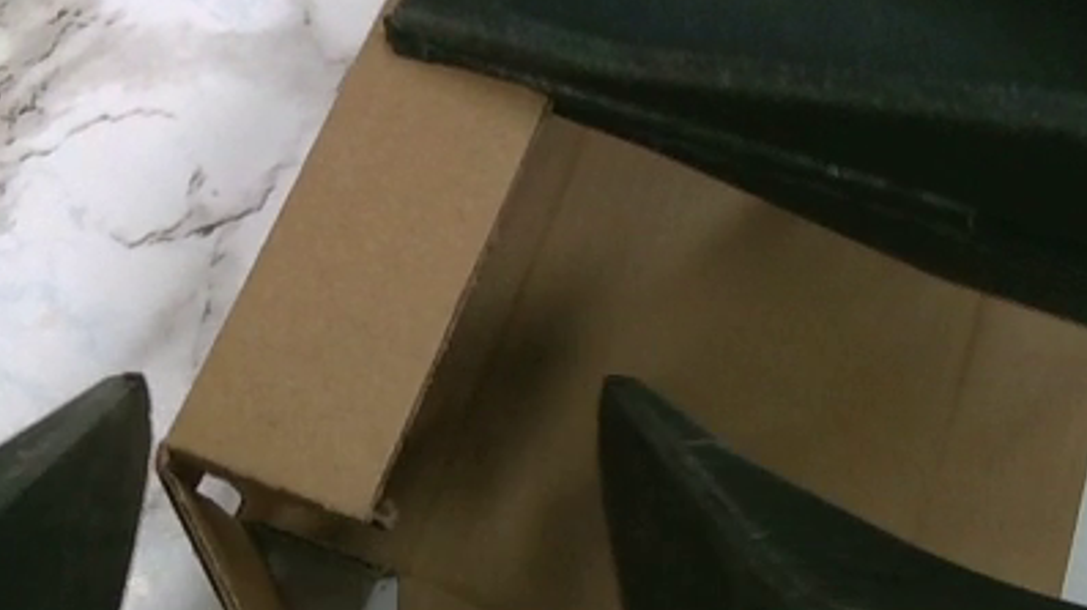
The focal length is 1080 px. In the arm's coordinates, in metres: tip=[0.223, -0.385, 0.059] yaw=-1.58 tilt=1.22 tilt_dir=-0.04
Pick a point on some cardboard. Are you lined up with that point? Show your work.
Cardboard: at (475, 258)
Going straight down, the gripper lands at: (372, 405)
Offset right in the image ≈ 0.009 m
Offset up in the image ≈ 0.006 m
Image right, in the arm's axes = (cos(yaw), sin(yaw)) = (cos(-1.58), sin(-1.58)) = (-0.009, -1.000)
Image up, in the arm's axes = (-sin(yaw), cos(yaw)) = (1.000, -0.009)
Move = offset right × image right + offset up × image up = 0.009 × (-0.009, -1.000) + 0.006 × (1.000, -0.009) = (0.006, -0.009) m
New position = tip + move = (0.223, -0.385) + (0.006, -0.009) = (0.229, -0.394) m
Distance to move = √(0.006² + (-0.009)²) = 0.011 m
Lined up (within 0.02 m)? 0.011 < 0.02, so yes
